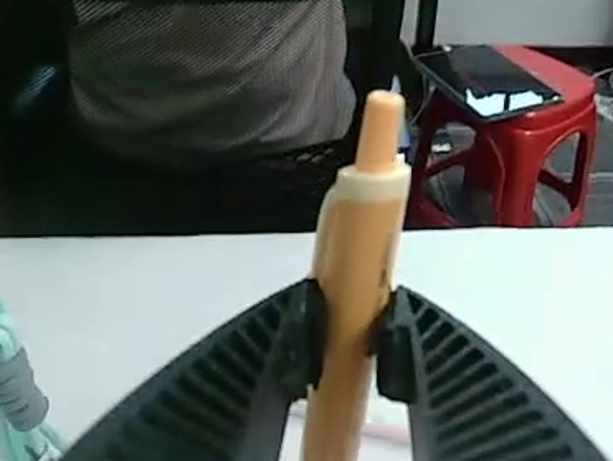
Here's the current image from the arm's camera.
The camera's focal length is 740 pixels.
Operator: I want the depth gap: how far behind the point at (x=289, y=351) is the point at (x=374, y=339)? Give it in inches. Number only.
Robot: 0.8
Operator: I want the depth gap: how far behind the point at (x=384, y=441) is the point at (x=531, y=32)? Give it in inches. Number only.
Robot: 73.9
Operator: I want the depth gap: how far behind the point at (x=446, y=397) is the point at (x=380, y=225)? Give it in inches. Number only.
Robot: 1.1
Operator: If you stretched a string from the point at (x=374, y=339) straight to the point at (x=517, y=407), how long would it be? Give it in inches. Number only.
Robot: 1.7
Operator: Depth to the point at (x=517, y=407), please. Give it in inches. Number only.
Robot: 3.9
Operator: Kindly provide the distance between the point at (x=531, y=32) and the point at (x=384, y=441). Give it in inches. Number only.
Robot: 84.5
